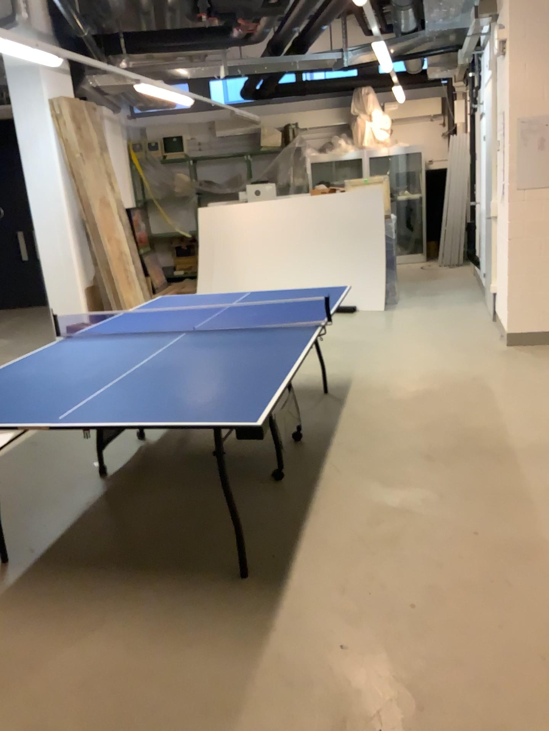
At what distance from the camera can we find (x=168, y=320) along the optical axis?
11.1ft

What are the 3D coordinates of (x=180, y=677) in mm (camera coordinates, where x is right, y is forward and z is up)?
(-295, 1947, -1015)

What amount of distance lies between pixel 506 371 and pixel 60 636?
3.58 m

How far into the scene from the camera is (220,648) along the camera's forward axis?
2.05m

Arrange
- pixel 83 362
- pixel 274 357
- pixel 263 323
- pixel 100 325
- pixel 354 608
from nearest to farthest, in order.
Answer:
pixel 354 608 < pixel 274 357 < pixel 83 362 < pixel 263 323 < pixel 100 325

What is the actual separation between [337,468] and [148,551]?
43.3 inches

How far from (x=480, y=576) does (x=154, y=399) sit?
1388 mm

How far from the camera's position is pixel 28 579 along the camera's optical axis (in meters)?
2.54

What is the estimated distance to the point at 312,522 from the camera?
2.76 metres

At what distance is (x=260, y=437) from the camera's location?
356 cm

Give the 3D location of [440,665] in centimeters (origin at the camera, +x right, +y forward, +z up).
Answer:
(52, 190, -95)

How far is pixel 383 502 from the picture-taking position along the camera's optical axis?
288 centimetres

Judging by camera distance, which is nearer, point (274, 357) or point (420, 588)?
point (420, 588)

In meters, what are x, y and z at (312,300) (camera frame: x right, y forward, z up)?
(0.21, 3.41, 0.32)

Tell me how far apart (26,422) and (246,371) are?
0.85 metres

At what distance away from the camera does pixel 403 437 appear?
11.8 ft

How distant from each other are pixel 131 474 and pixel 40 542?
0.72 meters

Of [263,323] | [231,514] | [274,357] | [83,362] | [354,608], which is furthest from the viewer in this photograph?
[263,323]

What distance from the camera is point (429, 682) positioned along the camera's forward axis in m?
1.84

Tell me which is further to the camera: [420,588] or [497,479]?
[497,479]

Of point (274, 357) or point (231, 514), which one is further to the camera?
point (274, 357)

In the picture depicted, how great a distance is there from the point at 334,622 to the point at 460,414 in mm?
2073

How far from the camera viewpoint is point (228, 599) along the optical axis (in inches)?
90.4
